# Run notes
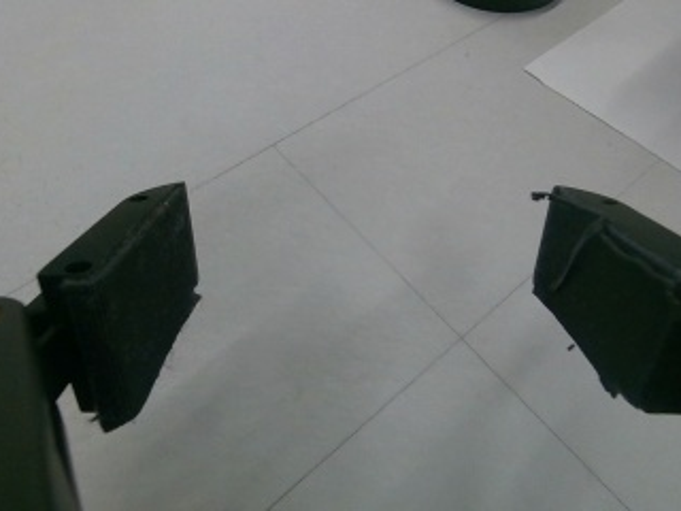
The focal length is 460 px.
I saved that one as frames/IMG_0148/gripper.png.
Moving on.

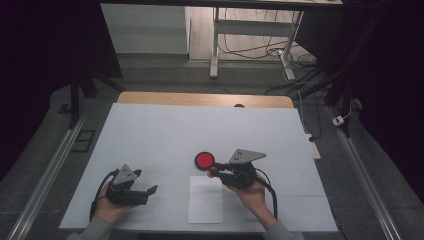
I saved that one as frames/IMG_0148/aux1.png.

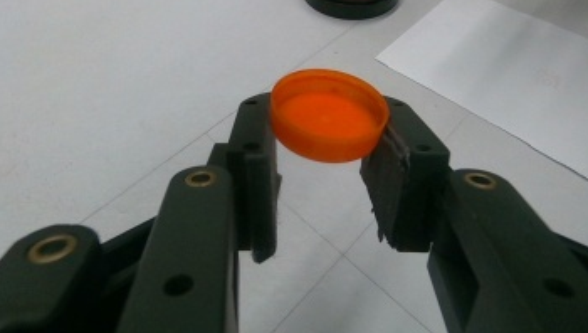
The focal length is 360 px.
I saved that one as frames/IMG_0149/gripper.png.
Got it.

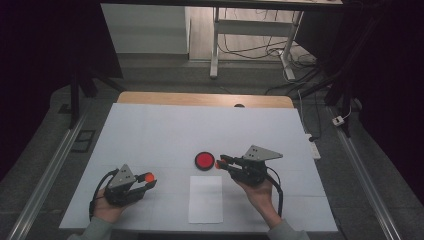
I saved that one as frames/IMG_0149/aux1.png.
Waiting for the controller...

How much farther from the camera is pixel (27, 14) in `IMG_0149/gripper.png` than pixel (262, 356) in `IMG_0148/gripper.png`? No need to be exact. 114 millimeters.
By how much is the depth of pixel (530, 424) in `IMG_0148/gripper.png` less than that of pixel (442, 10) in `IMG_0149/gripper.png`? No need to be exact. 123 millimeters.
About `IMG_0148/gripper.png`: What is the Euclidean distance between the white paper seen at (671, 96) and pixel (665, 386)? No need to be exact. 164 millimeters.
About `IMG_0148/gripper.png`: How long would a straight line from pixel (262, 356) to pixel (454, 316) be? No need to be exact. 56 millimeters.
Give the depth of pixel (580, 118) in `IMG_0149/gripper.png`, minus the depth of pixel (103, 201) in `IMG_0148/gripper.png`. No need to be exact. 43 millimeters.
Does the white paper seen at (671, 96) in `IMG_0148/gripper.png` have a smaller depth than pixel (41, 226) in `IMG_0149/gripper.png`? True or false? False.
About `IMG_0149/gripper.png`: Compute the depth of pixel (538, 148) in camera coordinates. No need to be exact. 180 millimeters.
